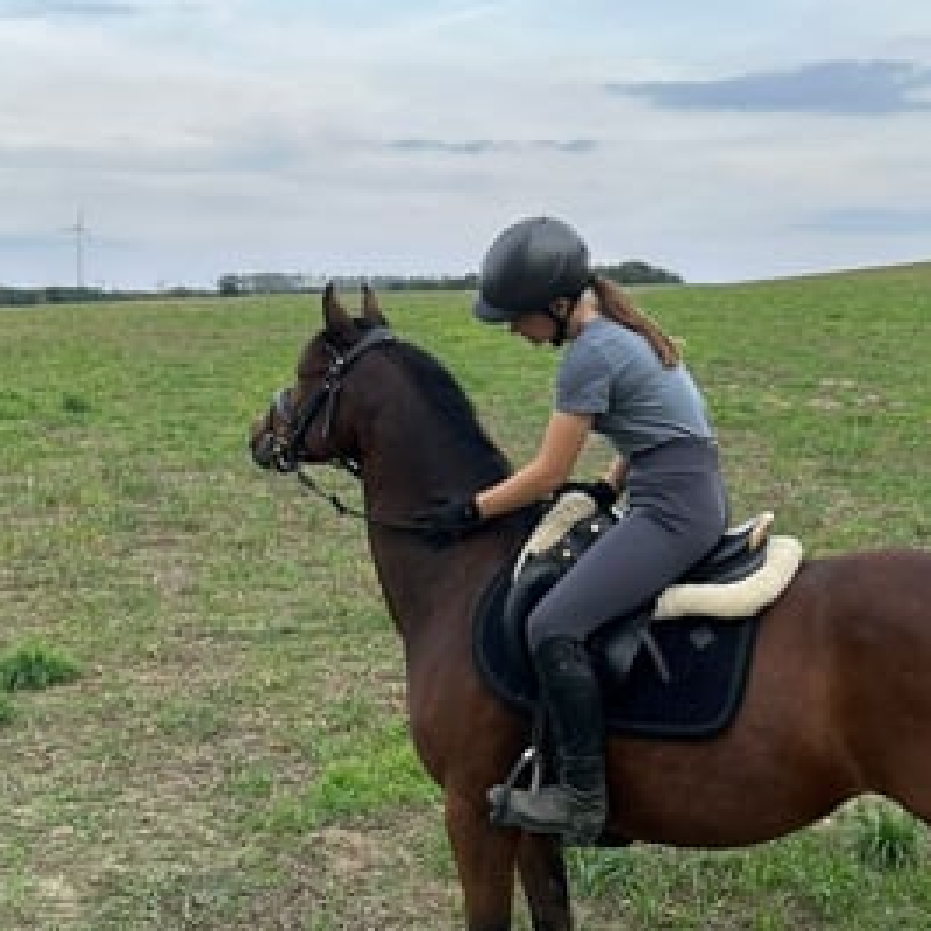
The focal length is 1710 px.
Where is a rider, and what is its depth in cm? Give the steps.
Location: (645, 460)
Opposite edges: (582, 243), (589, 838)
Size in the image = √((589 − 582)² + (838 − 243)²) = 595 px
Physical size ≈ 133.9 cm
Distance = focal length × physical size / size in the image = 1710 × 133.9 / 595 = 384.8 cm
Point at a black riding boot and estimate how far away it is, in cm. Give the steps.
Location: (568, 747)
Opposite edges: (565, 838), (572, 642)
Size in the image = √((572 − 565)² + (838 − 642)²) = 196 px
Physical size ≈ 44.1 cm
Distance = focal length × physical size / size in the image = 1710 × 44.1 / 196 = 384.8 cm
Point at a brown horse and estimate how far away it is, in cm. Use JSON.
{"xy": [789, 750], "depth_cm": 380.2}
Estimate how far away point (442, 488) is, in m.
4.280
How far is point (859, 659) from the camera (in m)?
3.737
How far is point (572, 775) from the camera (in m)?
3.852
